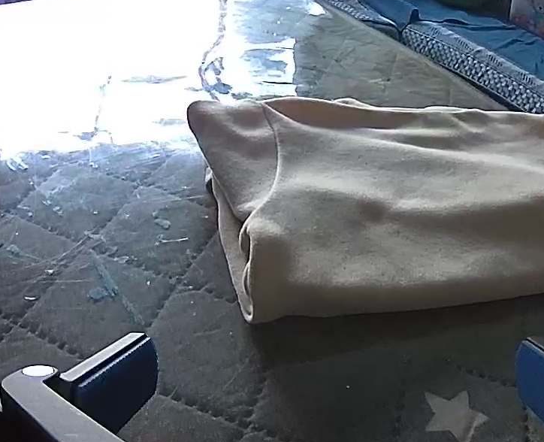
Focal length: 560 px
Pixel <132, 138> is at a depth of 12.9 inches.
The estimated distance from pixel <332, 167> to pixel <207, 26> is 11.6 inches.
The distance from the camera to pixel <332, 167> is 11.1 inches.
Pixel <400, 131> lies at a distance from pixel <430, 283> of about 5.0 inches.
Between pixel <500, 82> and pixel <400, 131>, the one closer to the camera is pixel <400, 131>.
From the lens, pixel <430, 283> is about 8.8 inches away.
